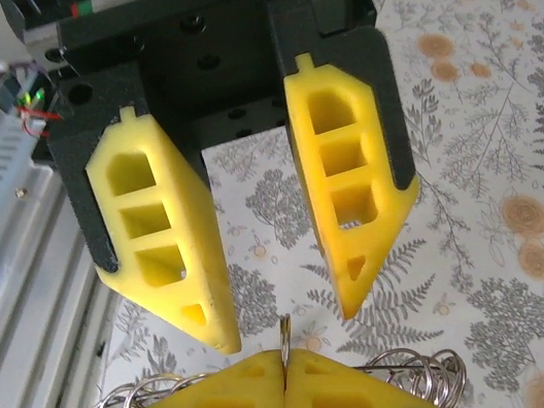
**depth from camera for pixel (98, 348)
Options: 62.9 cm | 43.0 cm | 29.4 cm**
29.4 cm

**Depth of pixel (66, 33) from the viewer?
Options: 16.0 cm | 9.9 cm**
9.9 cm

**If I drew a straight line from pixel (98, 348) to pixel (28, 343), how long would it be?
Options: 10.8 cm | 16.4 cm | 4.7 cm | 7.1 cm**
4.7 cm

